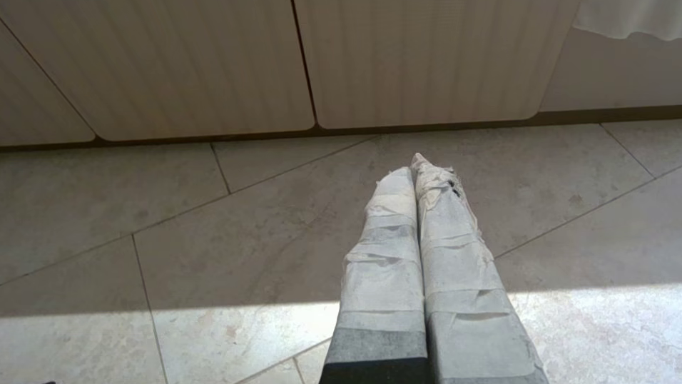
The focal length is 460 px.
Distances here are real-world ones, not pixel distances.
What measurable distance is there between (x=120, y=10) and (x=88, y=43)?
0.305ft

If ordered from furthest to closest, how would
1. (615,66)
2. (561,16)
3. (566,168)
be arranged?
(566,168) > (615,66) > (561,16)

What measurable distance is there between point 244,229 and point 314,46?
34.2 centimetres

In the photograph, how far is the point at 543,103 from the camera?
0.84m

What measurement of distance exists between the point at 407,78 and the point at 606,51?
333mm

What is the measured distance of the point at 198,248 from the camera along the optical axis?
0.83m

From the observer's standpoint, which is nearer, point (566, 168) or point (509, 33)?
point (509, 33)

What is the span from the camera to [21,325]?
2.569 ft

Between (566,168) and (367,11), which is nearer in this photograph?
(367,11)

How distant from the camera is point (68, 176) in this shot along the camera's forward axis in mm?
950

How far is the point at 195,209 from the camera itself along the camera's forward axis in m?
0.88

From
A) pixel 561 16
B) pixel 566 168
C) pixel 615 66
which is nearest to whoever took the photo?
pixel 561 16

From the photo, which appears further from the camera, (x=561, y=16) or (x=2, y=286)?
(x=2, y=286)

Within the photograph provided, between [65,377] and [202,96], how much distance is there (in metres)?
0.49

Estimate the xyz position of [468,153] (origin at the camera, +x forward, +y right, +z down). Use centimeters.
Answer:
(88.9, 25.0, -7.5)

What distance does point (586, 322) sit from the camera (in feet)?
2.25

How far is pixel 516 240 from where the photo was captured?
77.5 centimetres

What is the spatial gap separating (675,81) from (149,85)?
0.93 meters

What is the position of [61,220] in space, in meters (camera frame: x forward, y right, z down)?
(0.894, -0.515, 0.053)

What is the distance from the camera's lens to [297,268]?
2.595 ft

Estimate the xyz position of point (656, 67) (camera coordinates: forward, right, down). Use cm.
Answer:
(76.5, 55.2, -21.8)

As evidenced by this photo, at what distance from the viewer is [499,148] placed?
88.8cm

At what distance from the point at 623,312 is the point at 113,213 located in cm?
90.3
